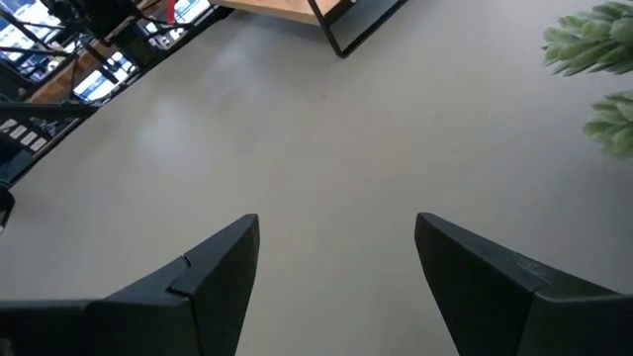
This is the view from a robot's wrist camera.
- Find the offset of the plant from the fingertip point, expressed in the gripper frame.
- Right by 2.4 inches, then up by 2.3 inches, then back by 0.2 inches.
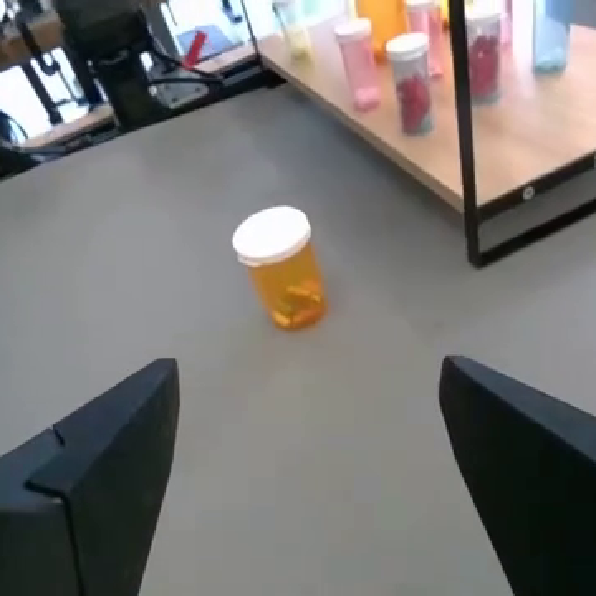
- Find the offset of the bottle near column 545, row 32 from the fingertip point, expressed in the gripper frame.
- Right by 7.0 inches, then up by 3.8 inches, then forward by 12.4 inches.
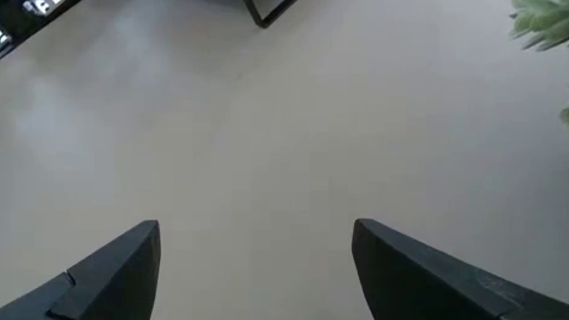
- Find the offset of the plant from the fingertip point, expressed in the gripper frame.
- Right by 2.5 inches, then up by 2.3 inches, then back by 0.2 inches.
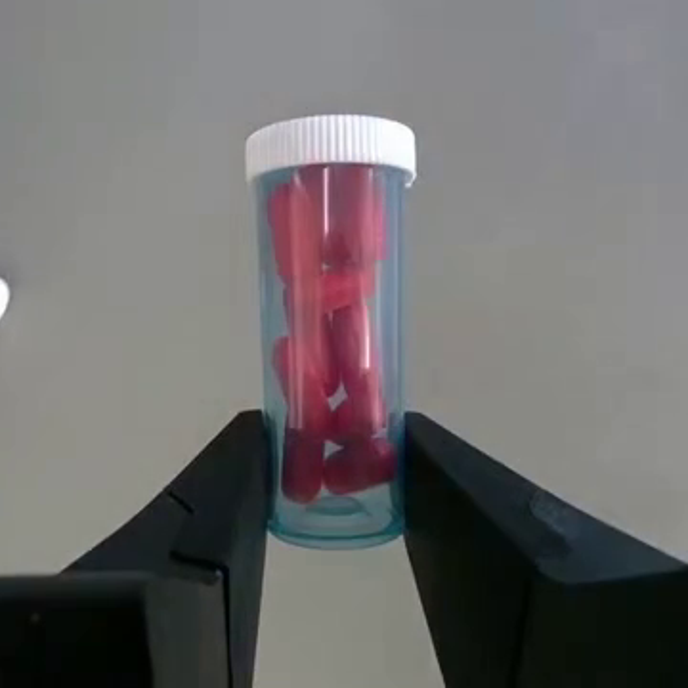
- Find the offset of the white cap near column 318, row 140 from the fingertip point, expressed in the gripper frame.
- Left by 0.2 inches, then up by 2.0 inches, then back by 0.1 inches.
